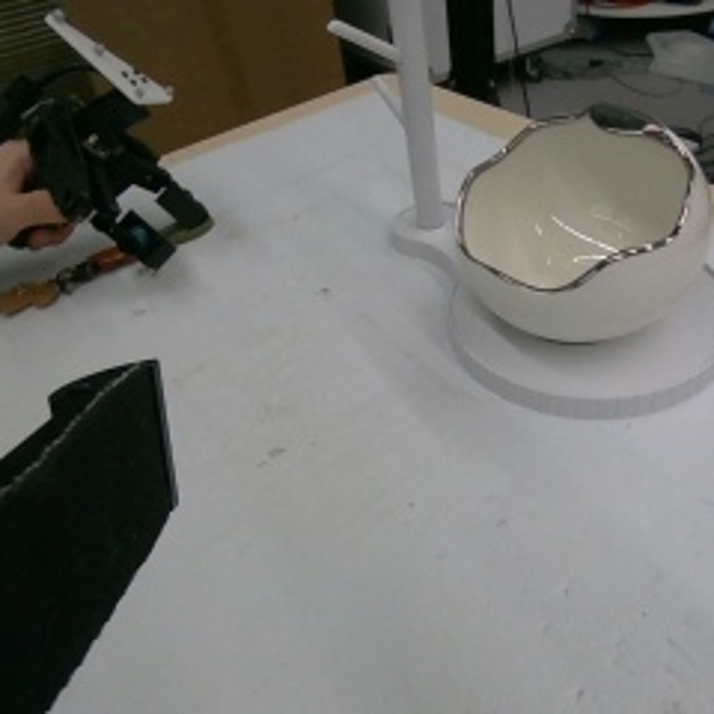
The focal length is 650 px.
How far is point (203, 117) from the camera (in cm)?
175.8
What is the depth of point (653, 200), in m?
0.349
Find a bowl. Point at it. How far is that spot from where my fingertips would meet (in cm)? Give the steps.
Where the fingertips would meet: pixel (458, 394), depth ~ 11.2 cm
Bowl: pixel (584, 209), depth ~ 38.2 cm
Ahead = object depth - fingertip depth = 38.2 - 11.2 = 27.0 cm
Right of the fingertips ~ 9.6 cm
Down from the fingertips ~ -9.3 cm
Straight-line distance = sqrt(ahead**2 + right**2 + down**2) = sqrt(27.0**2 + 9.6**2 + (-9.3)**2) = 30.1 cm
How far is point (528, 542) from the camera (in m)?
0.290
